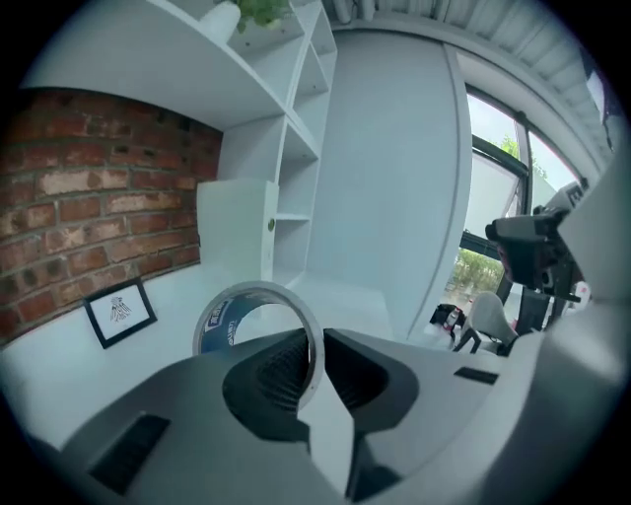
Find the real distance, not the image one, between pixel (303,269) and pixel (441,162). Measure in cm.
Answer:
~103.4 centimetres
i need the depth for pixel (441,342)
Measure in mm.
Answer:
Approximately 756 millimetres.
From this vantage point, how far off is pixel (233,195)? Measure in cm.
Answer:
30.4 centimetres or so.
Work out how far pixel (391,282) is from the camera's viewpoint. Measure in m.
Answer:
0.904 metres from the camera.
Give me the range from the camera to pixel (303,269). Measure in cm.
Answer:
69.2 centimetres.
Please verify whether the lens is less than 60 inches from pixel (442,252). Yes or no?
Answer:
Yes
